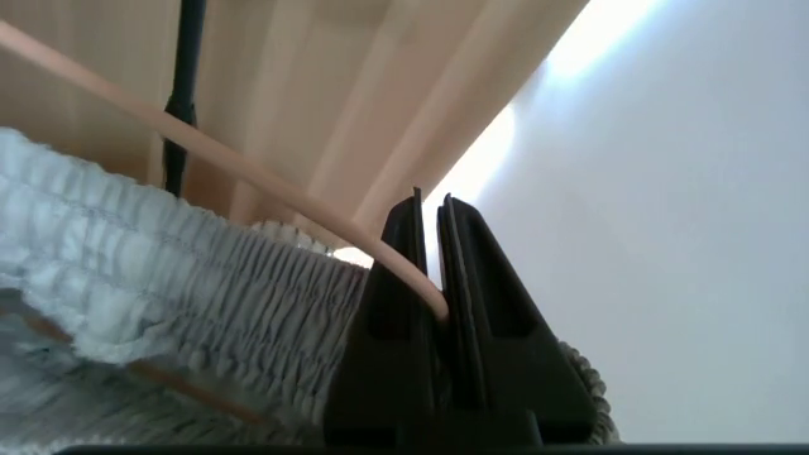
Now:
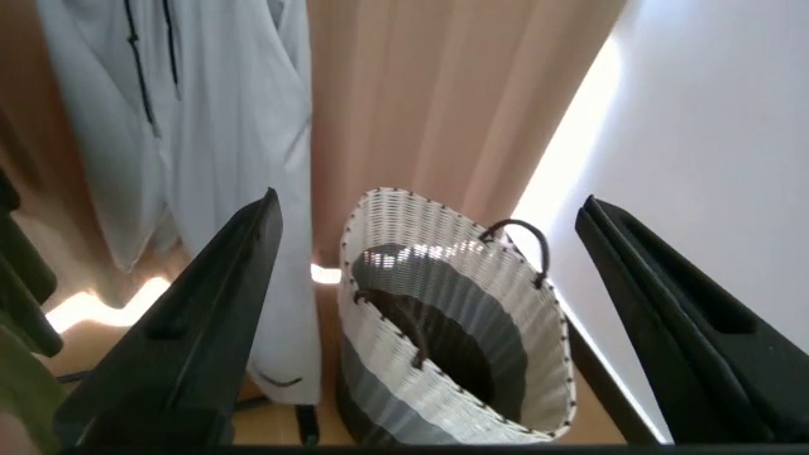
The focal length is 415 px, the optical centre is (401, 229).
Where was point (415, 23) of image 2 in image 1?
[319, 50]
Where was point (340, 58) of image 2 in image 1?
[232, 71]
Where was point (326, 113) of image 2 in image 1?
[211, 119]
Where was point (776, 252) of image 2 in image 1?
[585, 323]
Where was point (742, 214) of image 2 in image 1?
[570, 287]
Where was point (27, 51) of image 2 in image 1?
out of view
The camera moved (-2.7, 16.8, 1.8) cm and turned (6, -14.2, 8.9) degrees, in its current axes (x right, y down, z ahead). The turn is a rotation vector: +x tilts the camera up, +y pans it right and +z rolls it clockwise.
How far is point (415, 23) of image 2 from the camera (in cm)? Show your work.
Match in image 1: (319, 50)
Lens distortion: small
With the camera's turn undone = (319, 50) rotated by (-6, 14.2, -8.9) degrees = (402, 109)
Disparity in y = 109 - 23 = 86 px
Pixels from centre = 109 - 229 = -120 px
Depth = (focal length × move down - pixels from centre × move ahead) / disparity = (415 × 16.8 - (-120) × 1.8) / 86 = (6972 - (-216)) / 86 = 7188 / 86 = 83.6 cm
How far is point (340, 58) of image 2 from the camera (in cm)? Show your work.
Match in image 1: (232, 71)
Lens distortion: small
With the camera's turn undone = (232, 71) rotated by (-6, 14.2, -8.9) degrees = (329, 145)
Disparity in y = 145 - 58 = 87 px
Pixels from centre = 145 - 229 = -84 px
Depth = (focal length × move down - pixels from centre × move ahead) / disparity = (415 × 16.8 - (-84) × 1.8) / 87 = (6972 - (-151.2)) / 87 = 7123.2 / 87 = 81.9 cm
